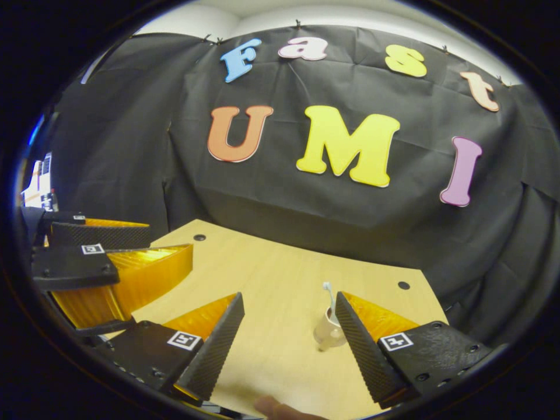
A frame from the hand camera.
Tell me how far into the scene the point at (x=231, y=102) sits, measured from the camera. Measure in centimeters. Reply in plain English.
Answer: Along the camera's viewing axis, the point at (x=231, y=102) is 76.6 centimeters out.
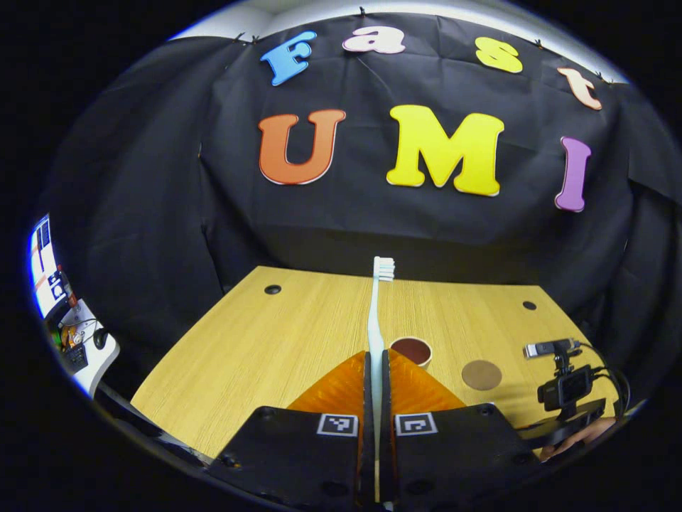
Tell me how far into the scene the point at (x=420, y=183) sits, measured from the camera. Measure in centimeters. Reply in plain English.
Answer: Along the camera's viewing axis, the point at (x=420, y=183) is 57.7 centimeters out.
